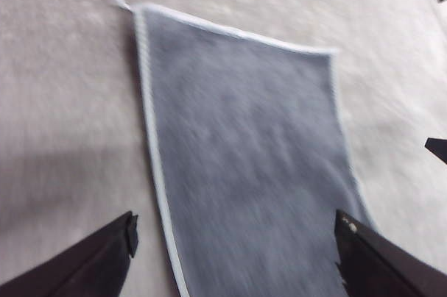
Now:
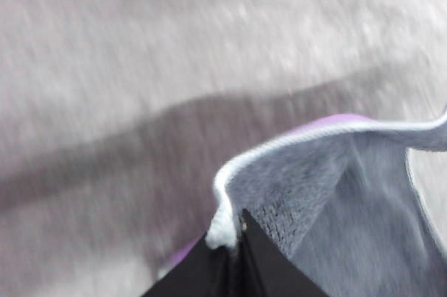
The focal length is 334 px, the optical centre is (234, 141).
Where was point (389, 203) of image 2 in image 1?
[329, 177]
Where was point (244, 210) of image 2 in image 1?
on the gripper
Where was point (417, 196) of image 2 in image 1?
[354, 182]
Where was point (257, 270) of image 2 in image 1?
on the gripper
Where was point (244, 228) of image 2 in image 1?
on the gripper
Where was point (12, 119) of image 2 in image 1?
[66, 29]
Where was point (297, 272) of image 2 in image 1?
on the gripper
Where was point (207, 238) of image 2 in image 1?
on the gripper
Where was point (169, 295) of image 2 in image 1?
on the gripper
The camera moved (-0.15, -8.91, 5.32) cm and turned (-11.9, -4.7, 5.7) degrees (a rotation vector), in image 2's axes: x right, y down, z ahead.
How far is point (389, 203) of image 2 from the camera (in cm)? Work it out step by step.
In image 1: (329, 177)
Lens distortion: small
Without the rotation = (329, 177) rotated by (11.9, 4.7, -5.7) degrees = (359, 96)
Parallax in y = 96 - 203 = -107 px
Pixels from centre = 96 - 141 = -45 px
Depth = (focal length * move down - pixels from centre * move ahead) / parallax = (334 * (-8.91) - (-45) * 5.32) / (-107) = (-2975.94 - (-239.4)) / (-107) = -2736.54 / (-107) = 25.6 cm
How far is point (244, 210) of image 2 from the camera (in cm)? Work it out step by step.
In image 1: it moves with the camera, so can't triangulate
Estimated depth ~ 12.9 cm
